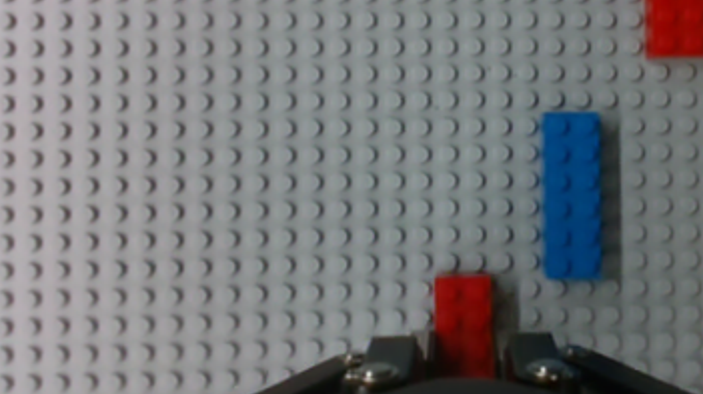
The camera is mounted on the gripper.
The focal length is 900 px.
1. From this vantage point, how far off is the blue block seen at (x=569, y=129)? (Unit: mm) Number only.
258
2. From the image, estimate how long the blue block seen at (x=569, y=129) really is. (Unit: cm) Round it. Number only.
5
